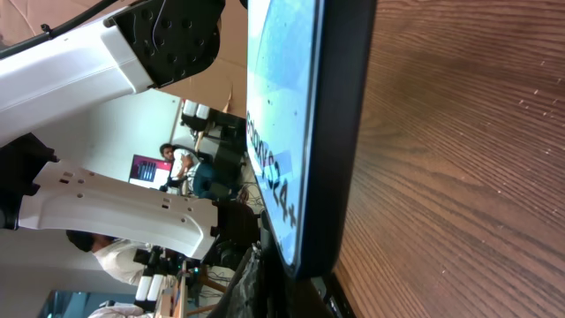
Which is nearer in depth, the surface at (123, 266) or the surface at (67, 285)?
the surface at (123, 266)
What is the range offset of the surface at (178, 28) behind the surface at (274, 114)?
about 134 millimetres
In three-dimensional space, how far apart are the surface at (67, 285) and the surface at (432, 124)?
about 4892 millimetres
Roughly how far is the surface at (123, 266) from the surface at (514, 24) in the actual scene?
about 2218 millimetres
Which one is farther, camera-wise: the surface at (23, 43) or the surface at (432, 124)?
the surface at (432, 124)
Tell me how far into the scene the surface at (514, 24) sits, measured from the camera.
about 245 millimetres
